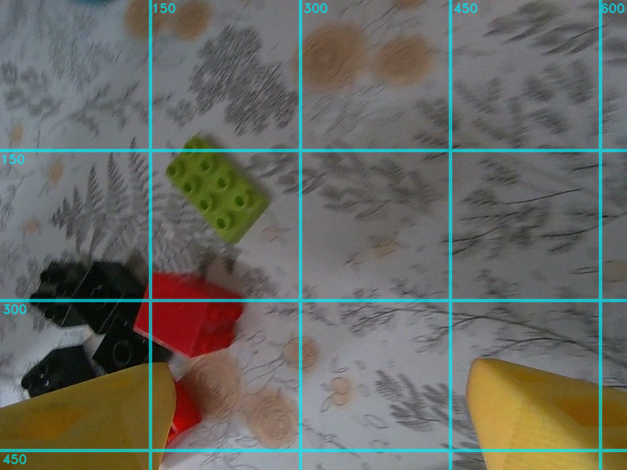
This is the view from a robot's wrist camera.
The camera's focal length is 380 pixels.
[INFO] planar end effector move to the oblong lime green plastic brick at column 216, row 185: 2.2 inches left, then 0.3 inches up.
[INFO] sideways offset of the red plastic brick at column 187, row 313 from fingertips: 2.5 inches left.
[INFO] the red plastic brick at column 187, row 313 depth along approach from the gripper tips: 3.3 inches.
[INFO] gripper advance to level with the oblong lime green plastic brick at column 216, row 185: 5.3 inches.
